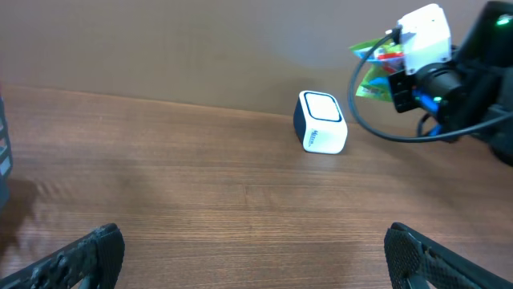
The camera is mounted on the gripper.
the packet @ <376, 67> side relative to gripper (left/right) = right
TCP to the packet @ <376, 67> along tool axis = 341 millimeters
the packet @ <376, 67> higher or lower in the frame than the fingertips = higher
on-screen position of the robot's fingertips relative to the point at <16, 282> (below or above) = above
